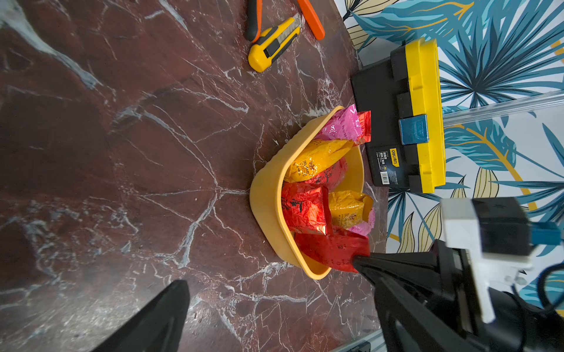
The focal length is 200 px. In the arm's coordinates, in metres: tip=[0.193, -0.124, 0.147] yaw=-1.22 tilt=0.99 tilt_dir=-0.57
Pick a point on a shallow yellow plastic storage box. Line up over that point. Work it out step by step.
Shallow yellow plastic storage box: at (267, 182)
Going straight down, the gripper lands at: (166, 240)
Error right in the picture: about 0.086 m
Error up in the picture: about 0.051 m
Picture right, in the arm's axes = (cos(yaw), sin(yaw)) = (cos(-1.22), sin(-1.22)) = (0.344, -0.939)
Picture up, in the arm's axes = (-sin(yaw), cos(yaw)) = (0.939, 0.344)
Move = error right * picture right + error up * picture up = 0.086 * (0.344, -0.939) + 0.051 * (0.939, 0.344) = (0.077, -0.063) m
Goal = tip + move = (0.193, -0.124) + (0.077, -0.063) = (0.270, -0.187) m
Length of the move = sqrt(0.077^2 + (-0.063)^2) = 0.099 m
Lined up before moving (within 0.02 m)? 0.099 >= 0.02, so no
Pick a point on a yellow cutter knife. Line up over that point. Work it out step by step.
Yellow cutter knife: at (277, 37)
Going straight down, the gripper lands at: (166, 240)
Error right in the picture: about 0.132 m
Error up in the picture: about 0.249 m
Picture right, in the arm's axes = (cos(yaw), sin(yaw)) = (cos(-1.22), sin(-1.22)) = (0.344, -0.939)
Picture up, in the arm's axes = (-sin(yaw), cos(yaw)) = (0.939, 0.344)
Move = error right * picture right + error up * picture up = 0.132 * (0.344, -0.939) + 0.249 * (0.939, 0.344) = (0.279, -0.038) m
Goal = tip + move = (0.193, -0.124) + (0.279, -0.038) = (0.472, -0.162) m
Length of the move = sqrt(0.279^2 + (-0.038)^2) = 0.282 m
Lined up before moving (within 0.02 m)? 0.282 >= 0.02, so no
